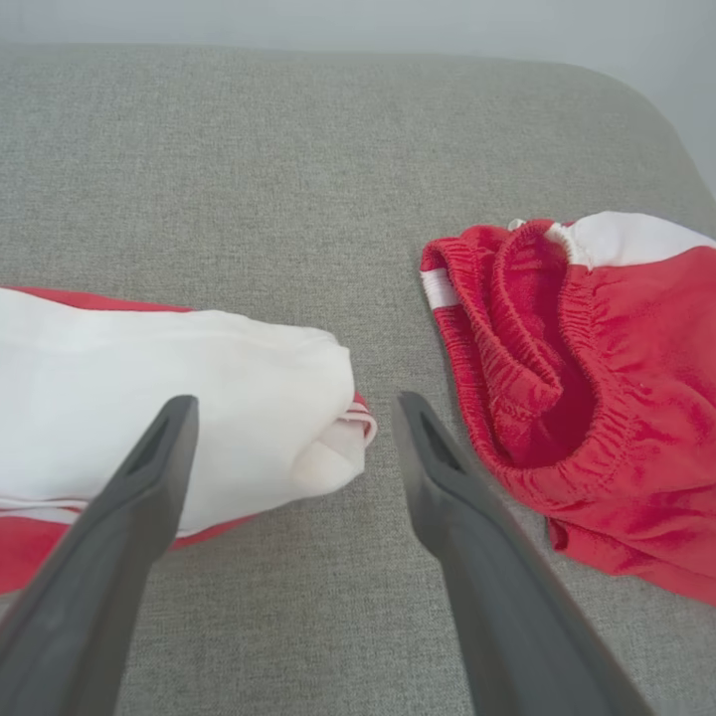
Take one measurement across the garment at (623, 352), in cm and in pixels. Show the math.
Actual size ≈ 16.0 cm
Opposite edges: (583, 219), (697, 598)
Size in pixels = √((697 - 583)² + (598 - 219)²) = 396 px
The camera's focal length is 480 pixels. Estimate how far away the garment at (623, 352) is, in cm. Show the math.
Depth = focal length · actual size / size in pixels = 480 · 16.0 / 396 = 19.4 cm
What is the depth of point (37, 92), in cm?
25.6
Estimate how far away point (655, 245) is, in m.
0.211
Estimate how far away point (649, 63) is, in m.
0.462
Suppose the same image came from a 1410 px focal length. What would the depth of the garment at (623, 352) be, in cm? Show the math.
Depth = focal length · actual size / size in pixels = 1410 · 16.0 / 396 = 57.0 cm
